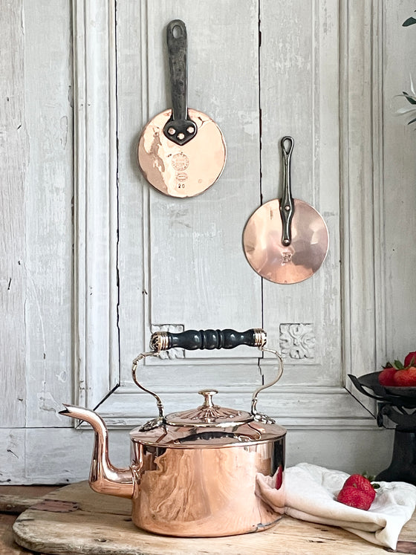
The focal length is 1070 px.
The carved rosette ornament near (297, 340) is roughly 0.2 ft across.
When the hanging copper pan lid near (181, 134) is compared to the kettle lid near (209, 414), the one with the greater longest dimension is the hanging copper pan lid.
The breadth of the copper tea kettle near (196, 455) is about 1.0 ft.
